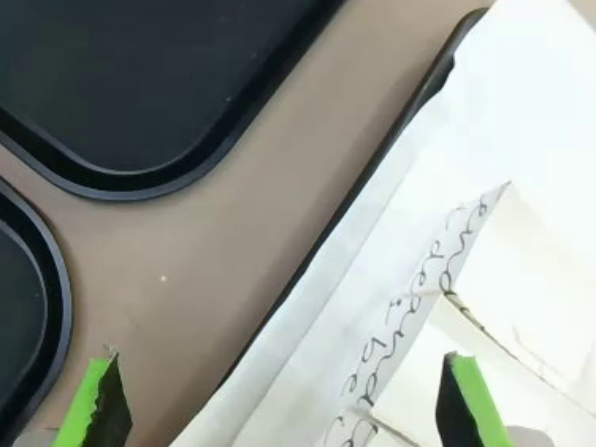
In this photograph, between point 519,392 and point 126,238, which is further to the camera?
point 126,238

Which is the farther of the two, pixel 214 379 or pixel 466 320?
pixel 214 379

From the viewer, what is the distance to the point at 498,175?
0.260 meters

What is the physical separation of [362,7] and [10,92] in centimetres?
18.1

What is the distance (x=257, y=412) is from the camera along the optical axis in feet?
0.702

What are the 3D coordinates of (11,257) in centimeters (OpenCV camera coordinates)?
(-12.6, 1.6, 23.2)

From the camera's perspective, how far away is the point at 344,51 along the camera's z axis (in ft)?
0.906

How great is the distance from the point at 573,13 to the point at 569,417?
201 millimetres

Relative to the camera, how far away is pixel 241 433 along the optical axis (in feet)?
0.689

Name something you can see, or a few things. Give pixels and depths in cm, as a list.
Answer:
- paper-lined tray [552, 137]: 26.5 cm

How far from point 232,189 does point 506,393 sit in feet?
0.478

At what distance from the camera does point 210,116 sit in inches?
10.12

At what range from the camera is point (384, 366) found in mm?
210

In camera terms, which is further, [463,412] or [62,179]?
[62,179]

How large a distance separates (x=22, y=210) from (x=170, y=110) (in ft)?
0.266

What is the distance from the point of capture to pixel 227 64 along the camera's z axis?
0.862ft

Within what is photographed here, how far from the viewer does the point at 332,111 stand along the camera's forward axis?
0.885 ft

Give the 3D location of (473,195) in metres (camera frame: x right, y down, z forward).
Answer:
(0.080, -0.012, 0.255)
